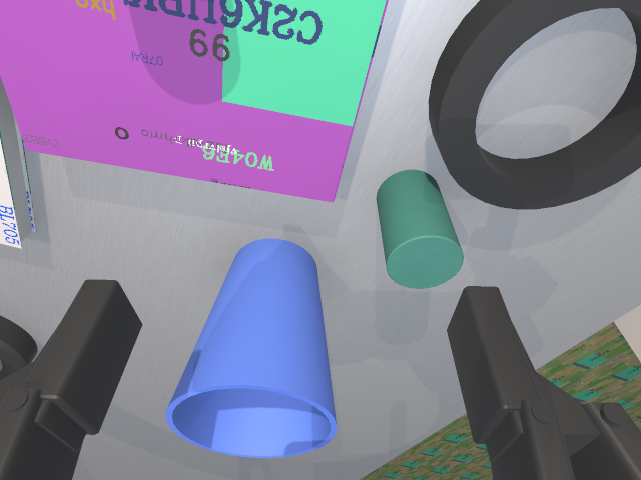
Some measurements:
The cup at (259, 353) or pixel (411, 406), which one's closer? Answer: the cup at (259, 353)
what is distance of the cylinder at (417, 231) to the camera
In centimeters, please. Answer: 17.7 centimeters
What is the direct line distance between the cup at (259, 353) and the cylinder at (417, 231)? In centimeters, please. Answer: 9.1 centimeters
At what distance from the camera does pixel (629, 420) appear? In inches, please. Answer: 3.2 inches
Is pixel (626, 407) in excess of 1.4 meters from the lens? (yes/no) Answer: yes
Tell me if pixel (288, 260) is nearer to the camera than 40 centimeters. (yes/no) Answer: yes
